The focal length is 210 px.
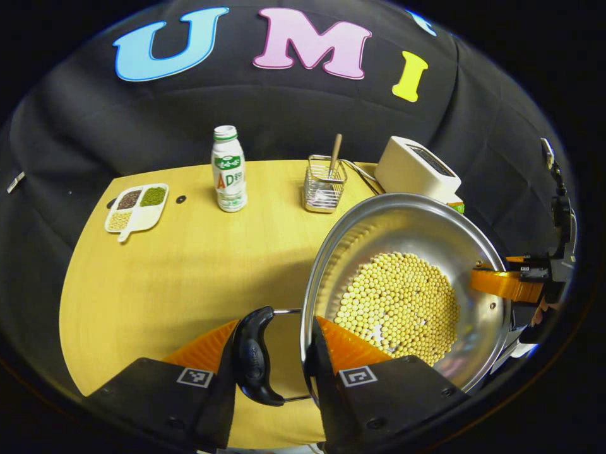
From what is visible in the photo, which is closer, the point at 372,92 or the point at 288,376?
the point at 288,376

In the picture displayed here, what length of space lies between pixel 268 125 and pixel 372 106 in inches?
14.94

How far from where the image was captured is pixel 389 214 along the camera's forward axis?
203 mm

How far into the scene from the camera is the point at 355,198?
51.4 centimetres

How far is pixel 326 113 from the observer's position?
1.850 ft

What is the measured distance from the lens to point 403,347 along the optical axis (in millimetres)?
168

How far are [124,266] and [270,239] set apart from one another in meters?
0.314

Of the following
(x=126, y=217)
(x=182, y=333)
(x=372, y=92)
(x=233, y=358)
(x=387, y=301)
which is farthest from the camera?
(x=372, y=92)

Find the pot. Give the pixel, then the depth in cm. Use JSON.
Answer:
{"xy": [406, 239], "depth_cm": 23.5}

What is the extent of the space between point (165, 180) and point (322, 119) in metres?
0.539

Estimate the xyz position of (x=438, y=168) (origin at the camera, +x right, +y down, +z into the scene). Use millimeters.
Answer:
(350, -165, 410)

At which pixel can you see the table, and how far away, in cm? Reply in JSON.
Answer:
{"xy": [173, 277], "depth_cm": 29.5}

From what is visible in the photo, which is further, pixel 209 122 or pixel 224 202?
pixel 209 122

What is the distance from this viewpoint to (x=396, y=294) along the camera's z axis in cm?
20.7

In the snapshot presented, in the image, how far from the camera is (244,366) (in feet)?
0.256

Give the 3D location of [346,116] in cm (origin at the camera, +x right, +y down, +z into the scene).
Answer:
(16.4, -42.5, 58.9)

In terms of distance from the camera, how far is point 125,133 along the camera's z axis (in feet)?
1.167

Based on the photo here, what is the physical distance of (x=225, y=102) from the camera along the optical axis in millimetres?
442

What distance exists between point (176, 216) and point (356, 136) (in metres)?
0.670
